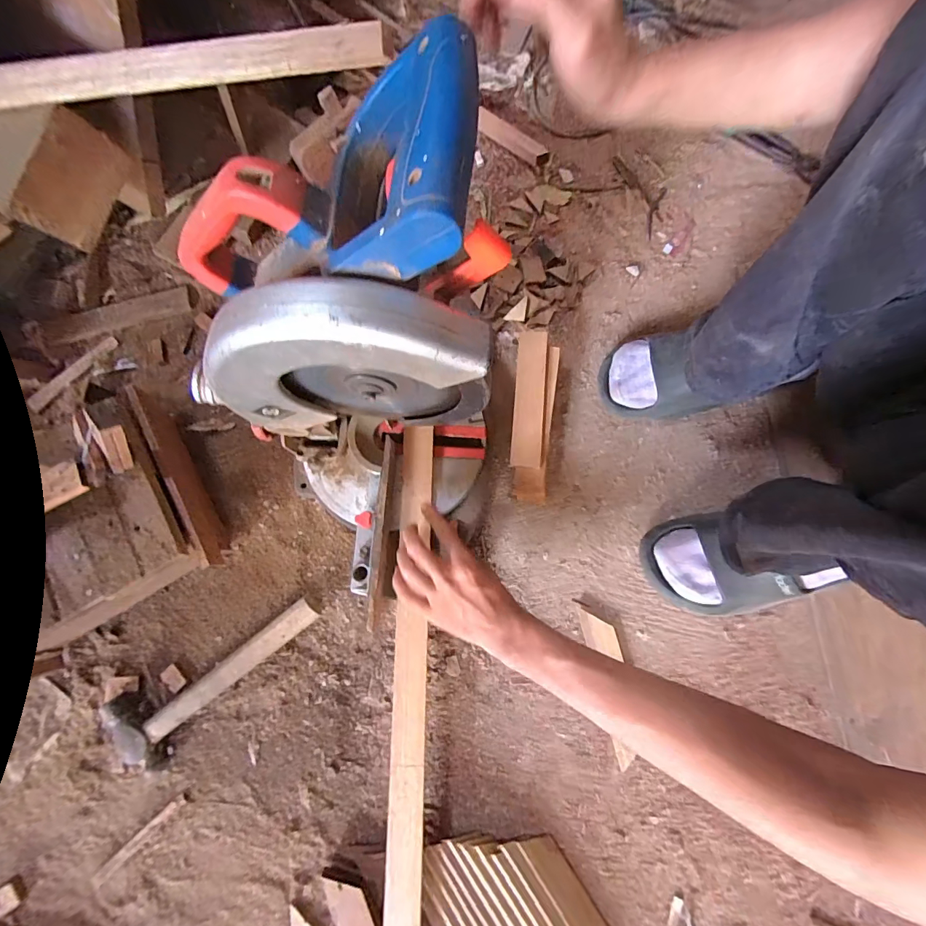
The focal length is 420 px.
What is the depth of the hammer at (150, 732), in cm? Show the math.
Edges: (101, 731), (318, 614)
Real span across the view ≈ 28.6 cm
Span in the image = sqrt((318 - 101)^2 + (731 - 614)^2) = 247 px
Distance = focal length * real span / span in the image = 420 * 28.6 / 247 = 48.6 cm
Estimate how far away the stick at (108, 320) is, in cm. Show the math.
Edges: (43, 337), (194, 297)
Real span across the view ≈ 21.9 cm
Span in the image = sqrt((194 - 43)^2 + (337 - 297)^2) = 156 px
Distance = focal length * real span / span in the image = 420 * 21.9 / 156 = 59.0 cm
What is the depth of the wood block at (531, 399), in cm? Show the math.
Edges: (533, 330), (524, 468)
Real span across the view ≈ 17.3 cm
Span in the image = sqrt((533 - 524)^2 + (468 - 330)^2) = 138 px
Distance = focal length * real span / span in the image = 420 * 17.3 / 138 = 52.7 cm
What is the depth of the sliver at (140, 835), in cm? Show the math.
Edges: (92, 884), (187, 794)
Real span across the view ≈ 14.5 cm
Span in the image = sqrt((187 - 92)^2 + (884 - 794)^2) = 131 px
Distance = focal length * real span / span in the image = 420 * 14.5 / 131 = 46.5 cm
